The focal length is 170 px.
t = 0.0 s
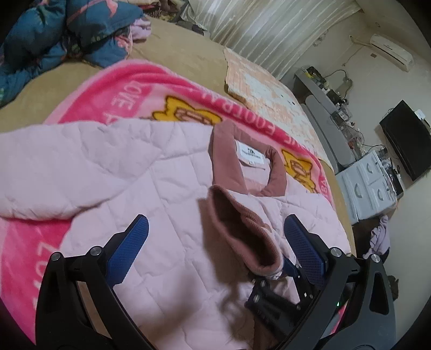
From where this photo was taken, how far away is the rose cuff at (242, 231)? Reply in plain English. The distance from the camera to the rose cuff at (242, 231) comes out to 214 mm.
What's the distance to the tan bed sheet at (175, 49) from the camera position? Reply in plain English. In camera coordinates, the tan bed sheet at (175, 49) has a depth of 634 mm.
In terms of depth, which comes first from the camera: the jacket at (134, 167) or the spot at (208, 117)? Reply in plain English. Of the two, the jacket at (134, 167) and the spot at (208, 117), the one nearest the camera is the jacket at (134, 167).
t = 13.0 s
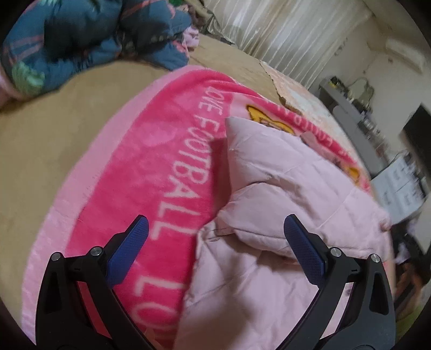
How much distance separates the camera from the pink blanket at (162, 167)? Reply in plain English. The distance from the camera to the pink blanket at (162, 167) is 215 mm.
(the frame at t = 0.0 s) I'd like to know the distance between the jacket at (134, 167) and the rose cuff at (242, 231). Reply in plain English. The jacket at (134, 167) and the rose cuff at (242, 231) are 178 mm apart.
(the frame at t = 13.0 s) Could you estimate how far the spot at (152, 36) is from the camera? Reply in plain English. From where the picture was taken, the spot at (152, 36) is about 332 mm away.
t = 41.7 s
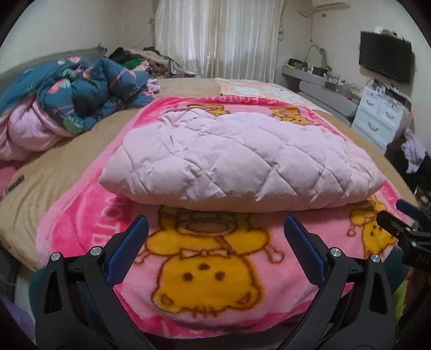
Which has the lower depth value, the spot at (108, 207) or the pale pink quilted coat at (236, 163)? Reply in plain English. Between the spot at (108, 207) and the pale pink quilted coat at (236, 163), the lens is nearest to the pale pink quilted coat at (236, 163).
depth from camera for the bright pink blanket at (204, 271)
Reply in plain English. The bright pink blanket at (204, 271) lies at roughly 197 mm from the camera.
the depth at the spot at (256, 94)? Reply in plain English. Relative to the camera, the spot at (256, 94) sits at a depth of 1045 mm.
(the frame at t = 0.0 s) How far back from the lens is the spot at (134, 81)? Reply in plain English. The spot at (134, 81) lies at roughly 349 mm from the camera.
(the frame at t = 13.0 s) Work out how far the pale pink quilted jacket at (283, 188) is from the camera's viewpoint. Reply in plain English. The distance from the camera to the pale pink quilted jacket at (283, 188) comes out to 169 mm.
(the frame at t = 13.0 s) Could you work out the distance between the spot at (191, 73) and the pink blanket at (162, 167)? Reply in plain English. The Euclidean distance from the spot at (191, 73) to the pink blanket at (162, 167) measures 273 mm.
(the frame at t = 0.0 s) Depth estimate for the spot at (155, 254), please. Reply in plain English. The camera depth at the spot at (155, 254) is 176 mm.
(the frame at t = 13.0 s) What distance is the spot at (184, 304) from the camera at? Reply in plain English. From where the picture was taken, the spot at (184, 304) is about 107 mm away.
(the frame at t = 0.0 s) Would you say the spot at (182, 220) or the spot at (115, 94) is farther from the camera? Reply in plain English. Between the spot at (182, 220) and the spot at (115, 94), the more distant from the lens is the spot at (115, 94).
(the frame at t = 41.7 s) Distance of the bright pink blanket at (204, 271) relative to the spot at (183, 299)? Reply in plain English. distance from the spot at (183, 299) to the bright pink blanket at (204, 271) is roughly 50 mm
